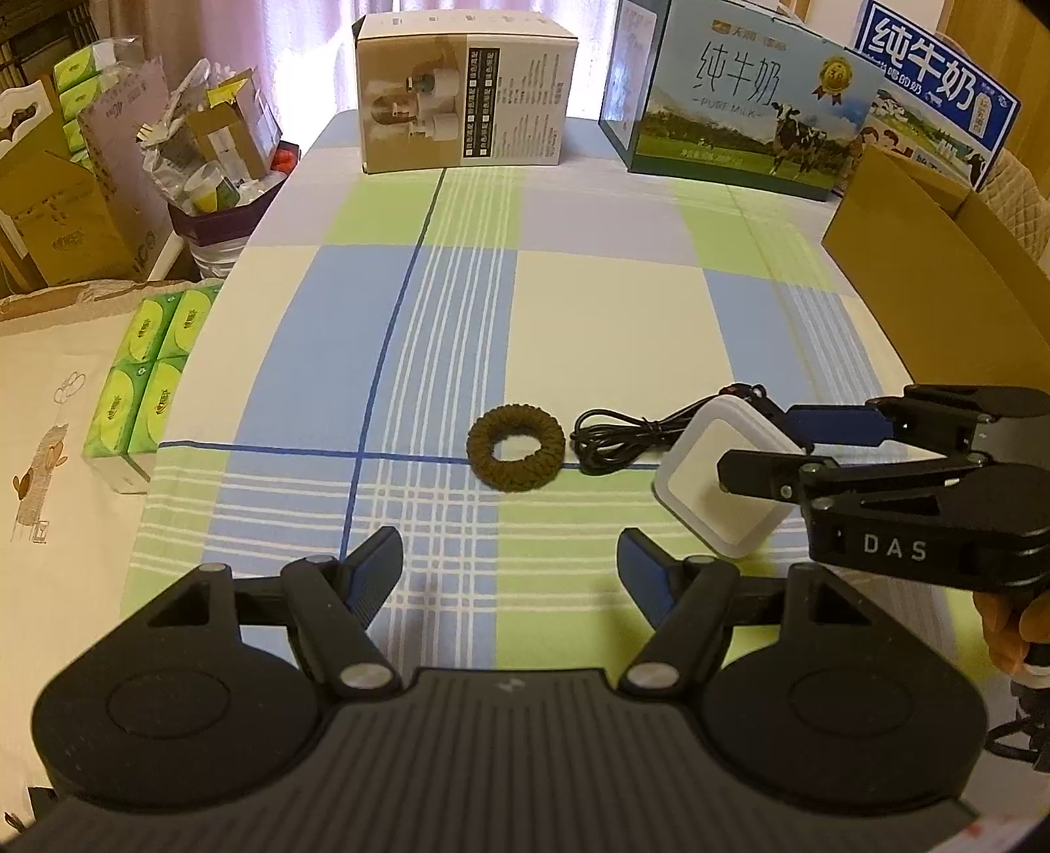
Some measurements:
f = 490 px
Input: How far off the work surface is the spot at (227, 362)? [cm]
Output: 0.0 centimetres.
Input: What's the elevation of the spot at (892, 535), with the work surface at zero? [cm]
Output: 12.5 centimetres.
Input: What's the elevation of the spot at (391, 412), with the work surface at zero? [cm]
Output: 0.0 centimetres.
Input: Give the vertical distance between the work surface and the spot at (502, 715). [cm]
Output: 15.5 centimetres.
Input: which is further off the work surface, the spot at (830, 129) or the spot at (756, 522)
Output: The spot at (830, 129).
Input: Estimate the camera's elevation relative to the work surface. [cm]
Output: 21.9 centimetres.
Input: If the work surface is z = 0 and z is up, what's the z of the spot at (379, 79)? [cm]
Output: 9.5 centimetres.
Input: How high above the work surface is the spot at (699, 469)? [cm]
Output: 3.0 centimetres.
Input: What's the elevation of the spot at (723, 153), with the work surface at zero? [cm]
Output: 3.8 centimetres.
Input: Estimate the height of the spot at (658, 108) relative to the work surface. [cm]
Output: 7.5 centimetres.
